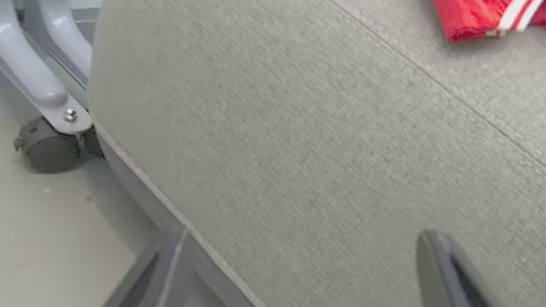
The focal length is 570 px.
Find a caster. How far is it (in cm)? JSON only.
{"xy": [52, 148], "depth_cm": 59.5}
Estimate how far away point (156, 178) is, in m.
0.47
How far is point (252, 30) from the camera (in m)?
0.37
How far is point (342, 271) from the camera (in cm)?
35.9
